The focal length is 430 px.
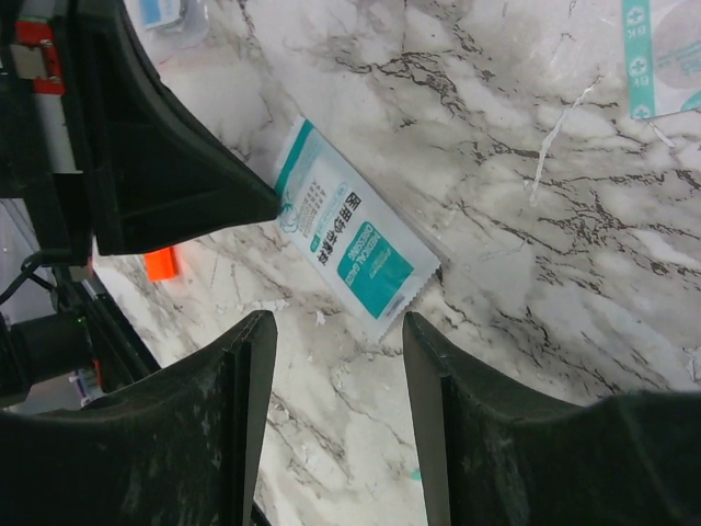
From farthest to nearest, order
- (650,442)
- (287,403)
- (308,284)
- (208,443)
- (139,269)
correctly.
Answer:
(139,269)
(287,403)
(308,284)
(208,443)
(650,442)

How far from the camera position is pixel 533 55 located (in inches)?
5.61

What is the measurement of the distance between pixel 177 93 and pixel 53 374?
12.37 inches

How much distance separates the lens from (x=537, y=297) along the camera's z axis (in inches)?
6.21

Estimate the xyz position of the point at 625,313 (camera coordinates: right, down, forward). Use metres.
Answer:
(0.090, 0.016, 0.140)

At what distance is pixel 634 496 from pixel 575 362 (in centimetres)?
13.7

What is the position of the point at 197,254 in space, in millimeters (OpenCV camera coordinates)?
(-109, -8, 299)

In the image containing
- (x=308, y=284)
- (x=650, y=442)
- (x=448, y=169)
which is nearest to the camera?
(x=650, y=442)

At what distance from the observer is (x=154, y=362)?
385mm

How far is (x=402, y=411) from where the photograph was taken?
0.209m

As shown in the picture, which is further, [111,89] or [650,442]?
[111,89]

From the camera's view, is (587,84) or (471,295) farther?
(471,295)

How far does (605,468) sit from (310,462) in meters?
0.257

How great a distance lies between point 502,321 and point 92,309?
42.7 cm

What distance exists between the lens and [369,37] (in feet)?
0.592

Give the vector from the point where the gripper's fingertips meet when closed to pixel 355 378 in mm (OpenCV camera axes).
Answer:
(7, 39, 76)

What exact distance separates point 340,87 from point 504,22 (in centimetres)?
7.6

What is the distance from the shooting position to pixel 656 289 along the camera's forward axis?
0.439 ft

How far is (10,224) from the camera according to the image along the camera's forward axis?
1.885 ft

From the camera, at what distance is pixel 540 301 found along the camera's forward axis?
15.7 cm

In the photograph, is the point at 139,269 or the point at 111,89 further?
the point at 139,269

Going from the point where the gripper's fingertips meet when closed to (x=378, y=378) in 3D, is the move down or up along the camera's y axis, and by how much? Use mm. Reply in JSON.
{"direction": "down", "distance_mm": 37}

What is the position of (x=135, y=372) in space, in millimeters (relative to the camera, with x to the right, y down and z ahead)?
(-207, 100, 403)

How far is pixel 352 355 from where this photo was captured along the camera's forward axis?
223 millimetres

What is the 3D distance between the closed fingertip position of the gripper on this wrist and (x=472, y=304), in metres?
0.060

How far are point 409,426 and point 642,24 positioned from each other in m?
0.180

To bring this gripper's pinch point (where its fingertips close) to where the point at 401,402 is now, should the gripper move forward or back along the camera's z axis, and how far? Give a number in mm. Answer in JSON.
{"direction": "forward", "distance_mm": 59}
